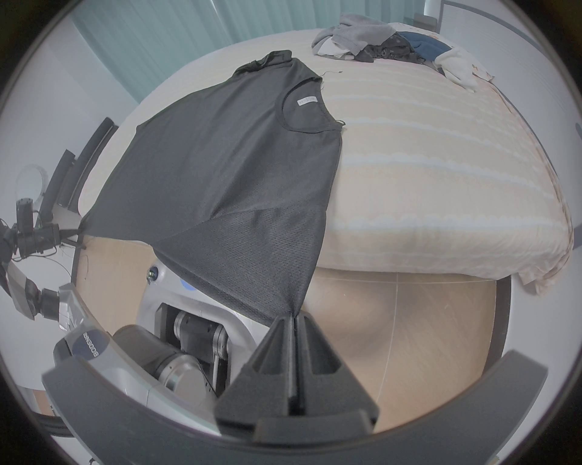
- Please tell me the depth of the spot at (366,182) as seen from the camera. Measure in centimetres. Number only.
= 15.3
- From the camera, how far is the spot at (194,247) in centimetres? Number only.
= 16.8
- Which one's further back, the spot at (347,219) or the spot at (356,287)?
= spot at (356,287)
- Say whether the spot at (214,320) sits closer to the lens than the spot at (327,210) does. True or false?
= false
